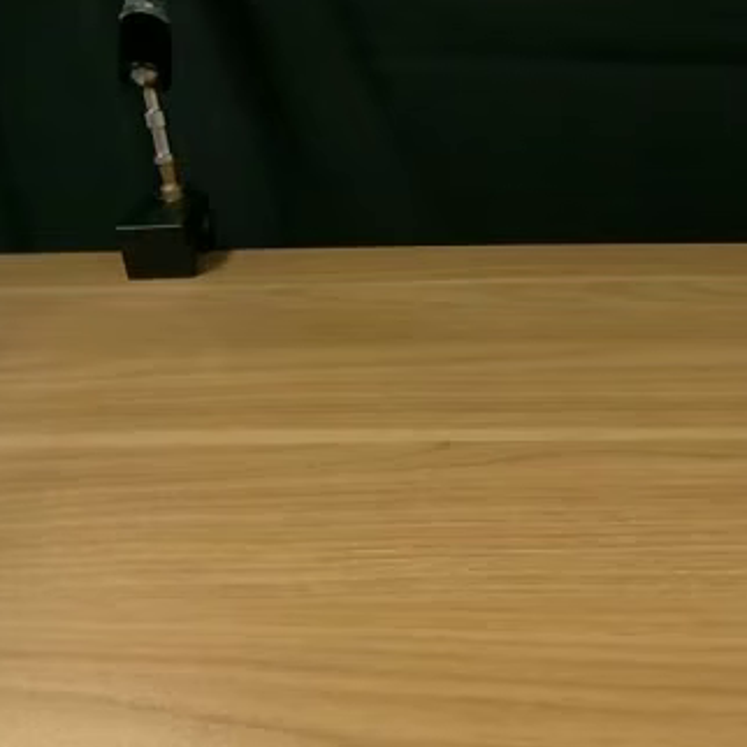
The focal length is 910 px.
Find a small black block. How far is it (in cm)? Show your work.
Pixel: (165, 237)
Edges: (120, 246), (211, 227)
Span in the image = √((211 - 120)² + (246 - 227)²) = 93 px
Real span ≈ 6.2 cm
Depth = focal length × real span / span in the image = 910 × 6.2 / 93 = 60.7 cm
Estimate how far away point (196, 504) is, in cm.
38.2
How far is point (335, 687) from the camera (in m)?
0.298
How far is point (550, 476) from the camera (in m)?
0.390
